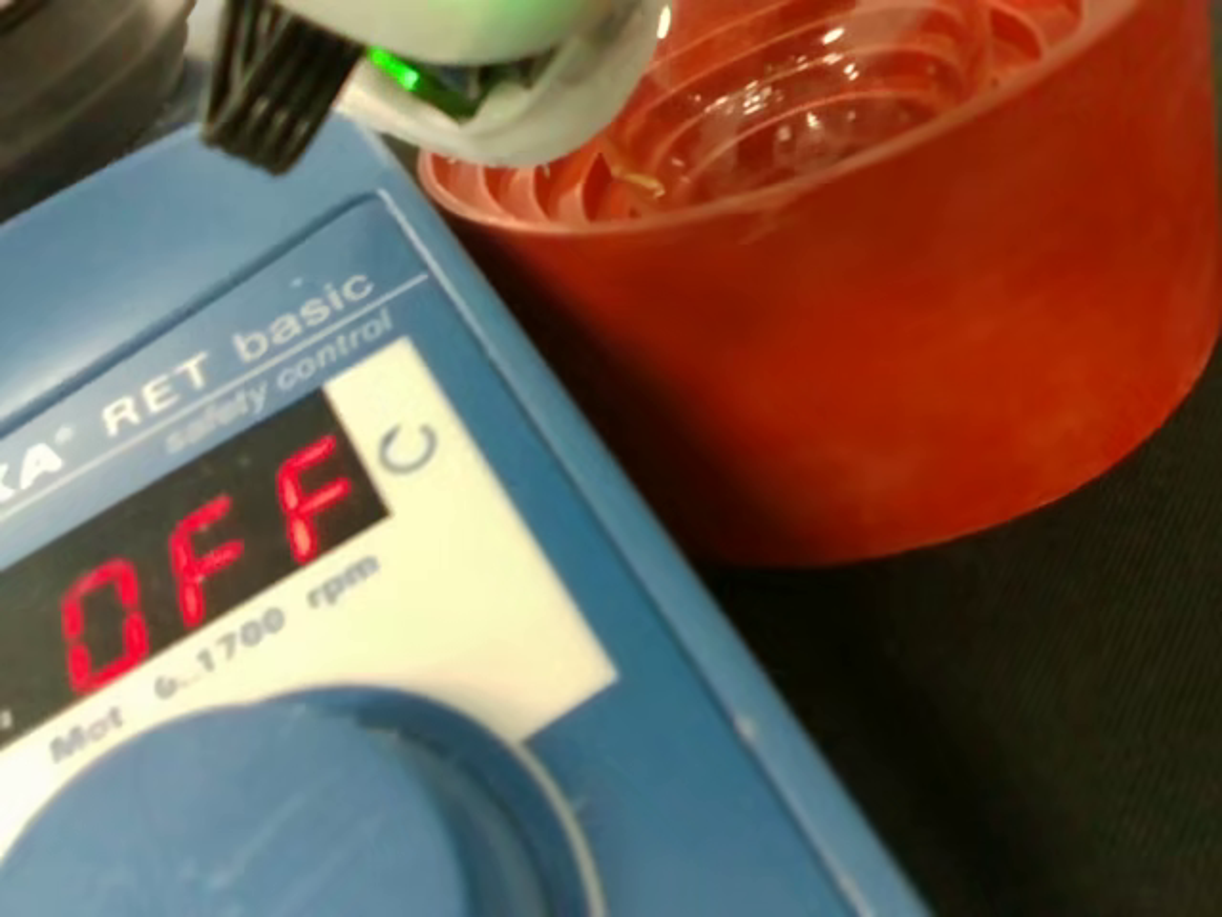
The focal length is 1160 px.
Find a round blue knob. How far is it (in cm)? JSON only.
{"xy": [273, 810], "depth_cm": 6.9}
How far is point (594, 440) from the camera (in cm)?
9.3
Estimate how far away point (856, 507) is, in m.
0.132
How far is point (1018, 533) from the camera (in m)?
0.132
